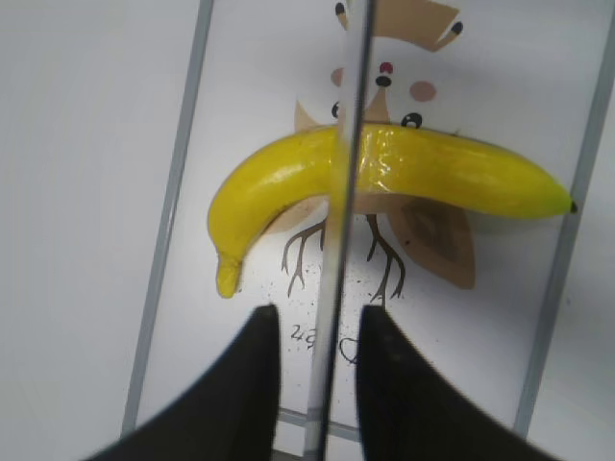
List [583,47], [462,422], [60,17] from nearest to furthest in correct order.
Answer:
[462,422]
[583,47]
[60,17]

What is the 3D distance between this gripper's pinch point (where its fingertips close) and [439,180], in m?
0.128

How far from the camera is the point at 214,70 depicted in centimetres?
26.4

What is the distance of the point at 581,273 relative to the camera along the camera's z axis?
0.251 m

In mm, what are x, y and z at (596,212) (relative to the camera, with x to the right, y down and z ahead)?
(149, -2, 248)

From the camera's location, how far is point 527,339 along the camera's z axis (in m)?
0.251

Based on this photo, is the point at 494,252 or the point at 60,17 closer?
the point at 494,252

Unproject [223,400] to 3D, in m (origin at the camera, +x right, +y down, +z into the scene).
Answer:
(-0.014, 0.029, 0.076)

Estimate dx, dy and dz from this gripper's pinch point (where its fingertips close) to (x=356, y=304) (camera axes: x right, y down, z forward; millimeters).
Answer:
(23, 16, 140)

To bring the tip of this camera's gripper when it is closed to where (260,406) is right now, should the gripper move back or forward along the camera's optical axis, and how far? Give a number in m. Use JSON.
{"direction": "back", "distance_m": 0.035}

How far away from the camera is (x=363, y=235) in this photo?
0.257m

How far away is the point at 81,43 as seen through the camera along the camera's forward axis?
278 millimetres

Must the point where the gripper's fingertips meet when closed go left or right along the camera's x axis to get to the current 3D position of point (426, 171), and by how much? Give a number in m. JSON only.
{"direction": "right", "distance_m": 0.052}

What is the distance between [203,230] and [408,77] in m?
0.141

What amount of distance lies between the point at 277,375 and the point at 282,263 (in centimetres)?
15.8

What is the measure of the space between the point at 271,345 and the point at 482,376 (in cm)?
19.7

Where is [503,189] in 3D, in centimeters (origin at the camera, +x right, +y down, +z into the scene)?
(8.9, -1.3, 21.9)

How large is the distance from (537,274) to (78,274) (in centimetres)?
26.2

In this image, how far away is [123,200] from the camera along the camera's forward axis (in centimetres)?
28.0

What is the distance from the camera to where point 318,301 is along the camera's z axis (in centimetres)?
26.3

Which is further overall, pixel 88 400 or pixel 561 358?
pixel 88 400

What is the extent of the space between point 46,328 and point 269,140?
0.594 feet

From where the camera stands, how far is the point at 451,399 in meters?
0.078

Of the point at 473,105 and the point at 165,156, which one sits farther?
the point at 165,156

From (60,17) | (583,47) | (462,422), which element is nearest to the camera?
(462,422)

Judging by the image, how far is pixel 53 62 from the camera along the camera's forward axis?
0.281m

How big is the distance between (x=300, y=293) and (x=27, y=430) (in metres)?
0.199
